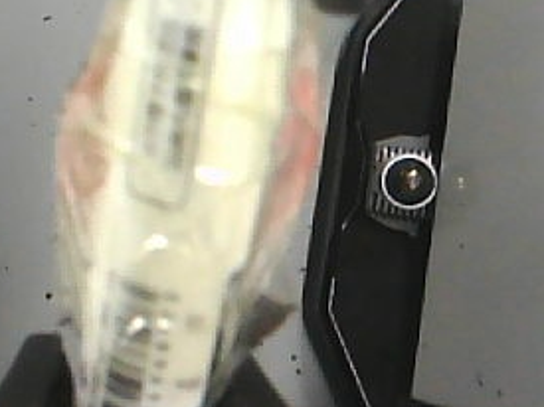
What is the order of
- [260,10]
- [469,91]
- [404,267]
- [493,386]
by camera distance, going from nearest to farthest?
[260,10], [493,386], [469,91], [404,267]

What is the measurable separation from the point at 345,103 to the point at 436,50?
0.100m

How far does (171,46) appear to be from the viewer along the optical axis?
81 millimetres

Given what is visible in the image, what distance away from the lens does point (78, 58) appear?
104.4 centimetres

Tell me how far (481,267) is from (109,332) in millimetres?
704

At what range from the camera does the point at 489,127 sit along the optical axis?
0.795 m

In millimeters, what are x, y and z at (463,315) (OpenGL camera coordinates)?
(145, -85, -790)

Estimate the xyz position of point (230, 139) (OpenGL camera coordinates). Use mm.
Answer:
(-4, 6, -85)

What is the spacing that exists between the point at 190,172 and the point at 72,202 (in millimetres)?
15

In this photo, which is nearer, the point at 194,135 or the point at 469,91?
the point at 194,135

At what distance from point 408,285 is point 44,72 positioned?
17.57 inches

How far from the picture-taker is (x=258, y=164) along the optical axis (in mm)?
88

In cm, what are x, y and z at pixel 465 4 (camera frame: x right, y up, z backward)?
(16.5, 17.2, -86.2)

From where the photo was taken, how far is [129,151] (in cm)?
8.7

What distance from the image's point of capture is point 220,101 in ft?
0.273

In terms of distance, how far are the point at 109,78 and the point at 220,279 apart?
2.2cm

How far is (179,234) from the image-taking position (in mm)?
90

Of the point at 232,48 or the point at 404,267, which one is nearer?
the point at 232,48

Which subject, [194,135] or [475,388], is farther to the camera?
[475,388]

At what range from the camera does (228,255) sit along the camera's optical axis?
3.65 inches

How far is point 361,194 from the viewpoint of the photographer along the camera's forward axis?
92.1cm

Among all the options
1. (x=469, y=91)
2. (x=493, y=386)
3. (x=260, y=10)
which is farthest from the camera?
(x=469, y=91)
